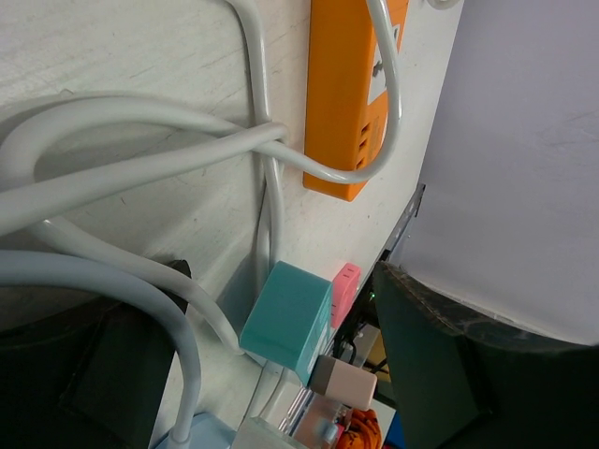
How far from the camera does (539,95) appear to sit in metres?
0.541

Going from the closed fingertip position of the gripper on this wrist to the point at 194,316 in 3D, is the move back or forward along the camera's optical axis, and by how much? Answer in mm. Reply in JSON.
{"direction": "forward", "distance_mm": 23}

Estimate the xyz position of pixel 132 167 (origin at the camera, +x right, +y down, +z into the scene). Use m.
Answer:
(-0.041, -0.016, 0.094)

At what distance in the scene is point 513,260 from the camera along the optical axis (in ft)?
2.499

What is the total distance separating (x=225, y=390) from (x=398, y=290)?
0.558 feet

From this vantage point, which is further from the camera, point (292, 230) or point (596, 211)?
point (596, 211)

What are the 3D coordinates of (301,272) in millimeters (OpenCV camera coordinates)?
(5, 23, 195)

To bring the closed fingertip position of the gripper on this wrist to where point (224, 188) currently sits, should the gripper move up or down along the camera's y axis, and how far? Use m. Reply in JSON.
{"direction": "up", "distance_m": 0.034}

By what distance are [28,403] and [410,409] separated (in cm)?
9.0

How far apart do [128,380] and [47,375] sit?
0.114 ft

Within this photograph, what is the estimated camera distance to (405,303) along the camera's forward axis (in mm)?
106

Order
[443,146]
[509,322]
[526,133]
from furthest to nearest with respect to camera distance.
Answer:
[509,322] → [443,146] → [526,133]

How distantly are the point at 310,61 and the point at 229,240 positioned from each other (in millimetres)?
97

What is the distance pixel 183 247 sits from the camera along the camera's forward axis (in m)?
0.149

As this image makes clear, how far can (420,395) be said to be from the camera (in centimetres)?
9.4

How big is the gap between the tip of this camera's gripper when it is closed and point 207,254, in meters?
0.036

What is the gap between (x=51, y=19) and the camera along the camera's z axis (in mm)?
80

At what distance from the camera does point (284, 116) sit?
0.591 feet

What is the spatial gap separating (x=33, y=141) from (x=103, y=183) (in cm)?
1.8

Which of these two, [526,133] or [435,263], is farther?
[435,263]

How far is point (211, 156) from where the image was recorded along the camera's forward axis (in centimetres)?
12.2

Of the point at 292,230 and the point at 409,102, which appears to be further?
the point at 409,102

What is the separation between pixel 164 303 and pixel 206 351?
0.282 feet

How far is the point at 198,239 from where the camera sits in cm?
15.6

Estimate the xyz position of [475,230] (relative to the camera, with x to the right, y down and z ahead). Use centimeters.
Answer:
(38.1, 0.5, 76.0)

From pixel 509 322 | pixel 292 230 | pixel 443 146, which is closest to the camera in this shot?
pixel 292 230

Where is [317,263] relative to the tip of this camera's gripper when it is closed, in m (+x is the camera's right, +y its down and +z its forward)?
(0.027, 0.013, 0.164)
